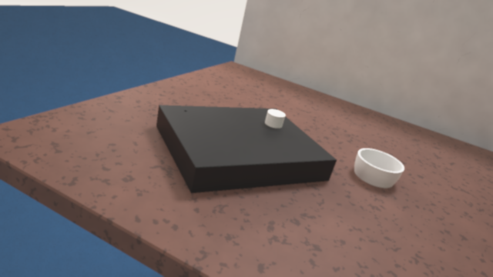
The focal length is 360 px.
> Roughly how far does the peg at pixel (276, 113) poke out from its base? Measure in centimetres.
1.9
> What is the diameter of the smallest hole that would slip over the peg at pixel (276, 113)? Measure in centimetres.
2.8
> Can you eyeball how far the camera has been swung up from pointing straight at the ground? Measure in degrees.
65
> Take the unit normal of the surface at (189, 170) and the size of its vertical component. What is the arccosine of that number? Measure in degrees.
90
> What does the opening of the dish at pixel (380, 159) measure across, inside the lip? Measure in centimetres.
6.5
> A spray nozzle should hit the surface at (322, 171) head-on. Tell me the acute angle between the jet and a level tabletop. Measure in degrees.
0
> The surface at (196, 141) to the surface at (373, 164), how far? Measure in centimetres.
30.3
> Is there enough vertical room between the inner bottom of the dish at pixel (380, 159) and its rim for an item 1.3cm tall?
yes
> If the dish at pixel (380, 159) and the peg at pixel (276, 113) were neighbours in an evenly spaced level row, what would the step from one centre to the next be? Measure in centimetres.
17.3
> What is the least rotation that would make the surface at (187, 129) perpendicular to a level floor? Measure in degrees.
90
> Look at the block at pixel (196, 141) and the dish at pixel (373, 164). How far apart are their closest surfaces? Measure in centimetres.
5.6
